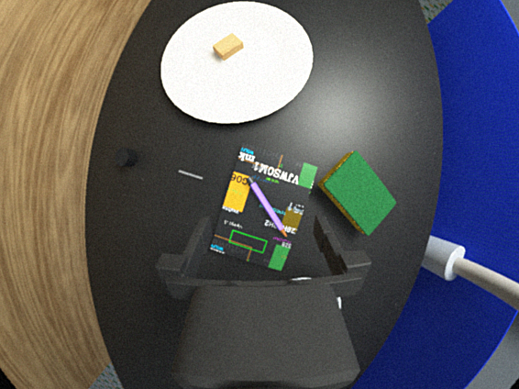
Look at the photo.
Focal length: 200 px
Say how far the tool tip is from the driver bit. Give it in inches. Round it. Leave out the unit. 7
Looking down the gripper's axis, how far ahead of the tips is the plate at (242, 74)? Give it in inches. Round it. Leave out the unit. 8
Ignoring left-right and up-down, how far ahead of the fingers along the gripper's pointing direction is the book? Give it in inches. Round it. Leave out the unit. 4
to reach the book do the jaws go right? no
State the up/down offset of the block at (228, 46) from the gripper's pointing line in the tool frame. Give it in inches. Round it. 8 up
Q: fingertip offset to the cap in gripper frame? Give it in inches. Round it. 9 left; 2 up; 5 forward
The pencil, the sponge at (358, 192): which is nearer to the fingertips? pencil
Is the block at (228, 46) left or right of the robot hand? left
